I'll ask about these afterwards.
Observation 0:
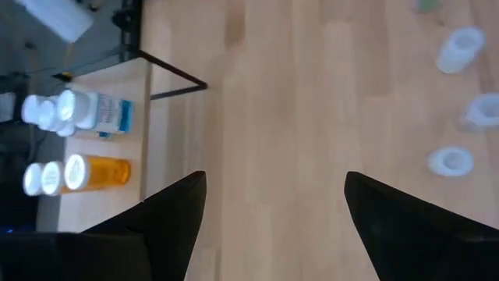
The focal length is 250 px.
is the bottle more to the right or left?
left
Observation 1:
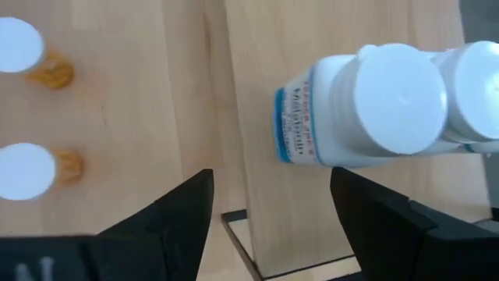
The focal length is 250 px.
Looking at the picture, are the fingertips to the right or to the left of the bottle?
left
